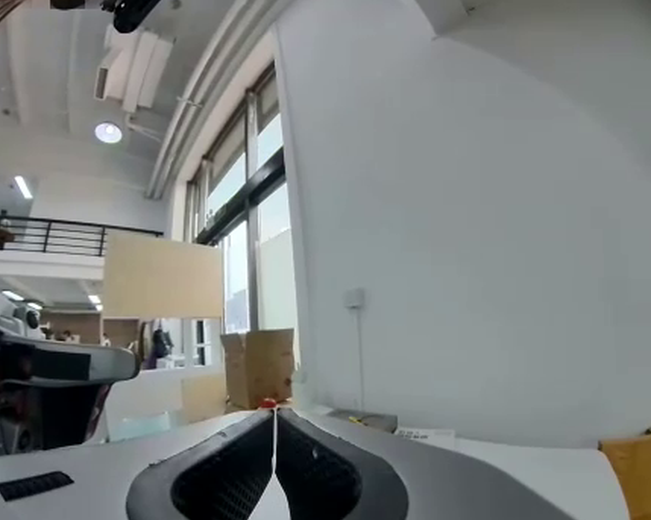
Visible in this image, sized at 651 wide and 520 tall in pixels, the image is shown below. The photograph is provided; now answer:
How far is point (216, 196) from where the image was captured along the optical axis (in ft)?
11.52

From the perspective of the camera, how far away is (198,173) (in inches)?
171.89

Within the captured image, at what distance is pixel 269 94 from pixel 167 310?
301.1cm

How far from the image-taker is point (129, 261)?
1287 mm

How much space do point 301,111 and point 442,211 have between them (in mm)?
1264

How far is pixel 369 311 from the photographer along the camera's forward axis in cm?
99.1

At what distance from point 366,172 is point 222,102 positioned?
3509mm

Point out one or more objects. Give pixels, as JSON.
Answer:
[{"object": "notebook", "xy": [363, 422]}]

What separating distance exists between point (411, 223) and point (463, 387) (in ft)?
2.07

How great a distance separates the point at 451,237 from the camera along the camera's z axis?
2.710 feet

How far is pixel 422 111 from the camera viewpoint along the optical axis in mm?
951

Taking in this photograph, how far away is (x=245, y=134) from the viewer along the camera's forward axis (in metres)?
2.75

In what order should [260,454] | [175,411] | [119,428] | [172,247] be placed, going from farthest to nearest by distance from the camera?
[172,247] > [175,411] > [119,428] > [260,454]

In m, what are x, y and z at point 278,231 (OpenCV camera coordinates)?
(-0.435, -0.279, 2.138)

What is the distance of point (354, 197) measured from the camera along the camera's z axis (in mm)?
1142

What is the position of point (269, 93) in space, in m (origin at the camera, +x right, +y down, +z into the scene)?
(-0.651, -2.314, 2.792)

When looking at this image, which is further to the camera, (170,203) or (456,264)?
(170,203)

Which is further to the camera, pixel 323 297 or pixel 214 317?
pixel 214 317
